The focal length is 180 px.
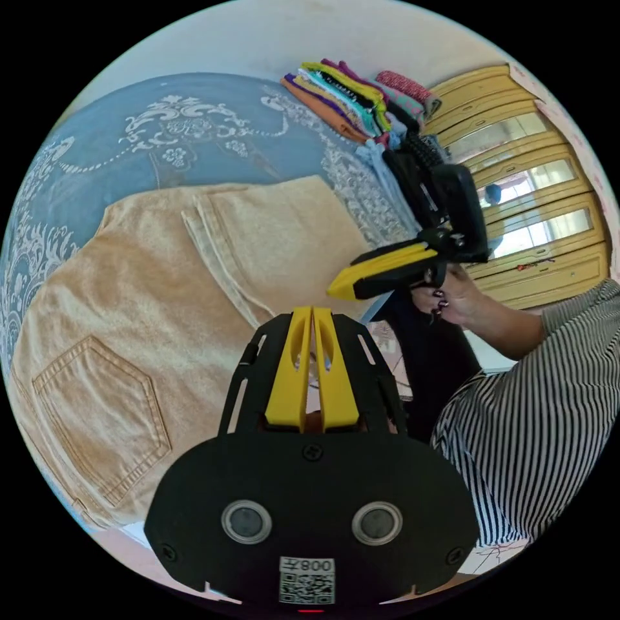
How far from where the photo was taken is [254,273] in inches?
10.78

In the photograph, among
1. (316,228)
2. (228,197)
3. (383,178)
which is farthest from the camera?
(383,178)

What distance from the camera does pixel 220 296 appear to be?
241 millimetres

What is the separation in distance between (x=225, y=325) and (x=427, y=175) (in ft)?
4.459

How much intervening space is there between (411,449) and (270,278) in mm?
284

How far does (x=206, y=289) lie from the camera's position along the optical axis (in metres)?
0.229

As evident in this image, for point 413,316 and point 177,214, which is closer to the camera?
point 177,214

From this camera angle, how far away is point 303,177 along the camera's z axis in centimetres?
37.8

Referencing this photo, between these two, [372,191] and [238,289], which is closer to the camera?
[238,289]

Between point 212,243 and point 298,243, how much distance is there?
15.8 centimetres

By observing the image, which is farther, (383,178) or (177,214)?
(383,178)

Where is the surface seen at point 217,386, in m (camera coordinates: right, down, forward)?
(-0.129, 0.093, 0.213)

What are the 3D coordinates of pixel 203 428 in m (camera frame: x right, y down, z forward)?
(-0.146, 0.148, 0.188)

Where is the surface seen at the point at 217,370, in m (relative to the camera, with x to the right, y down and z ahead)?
(-0.129, 0.072, 0.218)

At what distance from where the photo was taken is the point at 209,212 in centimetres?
23.6

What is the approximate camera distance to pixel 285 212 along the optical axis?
323mm

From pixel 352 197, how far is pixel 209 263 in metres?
0.498

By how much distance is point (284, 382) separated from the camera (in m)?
0.075

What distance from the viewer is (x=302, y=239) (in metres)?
0.338

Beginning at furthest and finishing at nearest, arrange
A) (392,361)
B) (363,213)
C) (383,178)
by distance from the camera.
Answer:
(392,361), (383,178), (363,213)

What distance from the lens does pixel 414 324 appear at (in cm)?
57.2

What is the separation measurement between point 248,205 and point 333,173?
1.279ft

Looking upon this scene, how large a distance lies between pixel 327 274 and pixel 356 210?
1.005 feet
